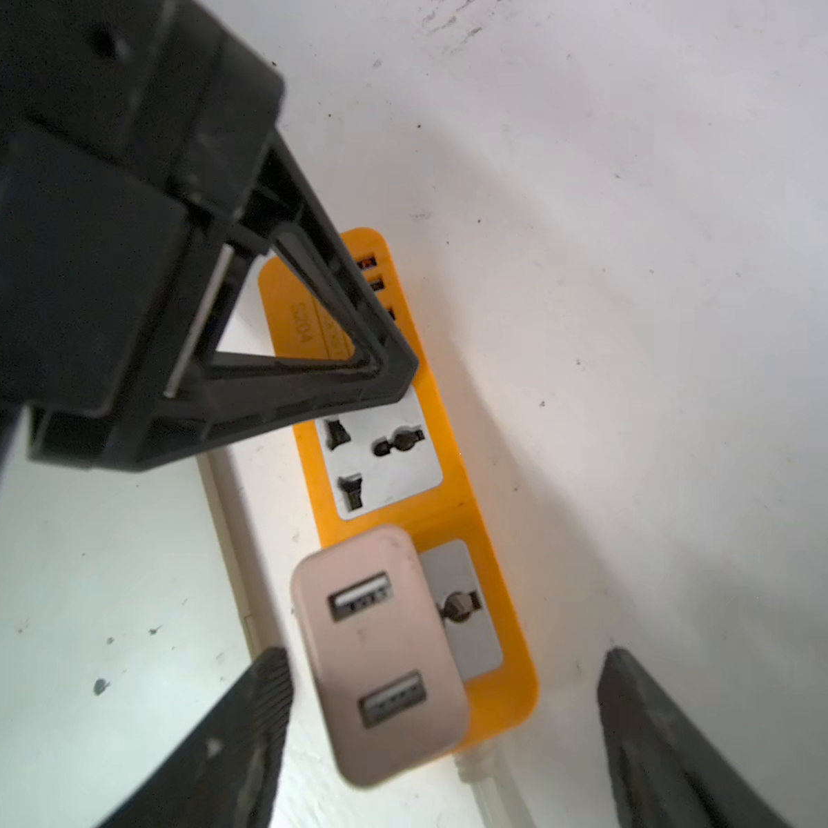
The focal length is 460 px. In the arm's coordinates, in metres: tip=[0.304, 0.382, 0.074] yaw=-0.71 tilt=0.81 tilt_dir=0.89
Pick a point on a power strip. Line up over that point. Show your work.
Power strip: at (385, 470)
Going straight down, the gripper lands at: (434, 677)
Offset right in the picture ~ -0.017 m
Offset up in the picture ~ 0.047 m
Picture right, in the arm's axes = (cos(yaw), sin(yaw)) = (cos(-0.71), sin(-0.71)) = (0.758, -0.652)
Picture up, in the arm's axes = (-sin(yaw), cos(yaw)) = (0.652, 0.758)
Move = offset right * picture right + offset up * picture up = -0.017 * (0.758, -0.652) + 0.047 * (0.652, 0.758) = (0.018, 0.047) m
Target = tip + move = (0.304, 0.382) + (0.018, 0.047) = (0.322, 0.429) m
Distance to move = sqrt(0.018**2 + 0.047**2) = 0.050 m
Already lined up (within 0.02 m)? 0.050 >= 0.02, so no
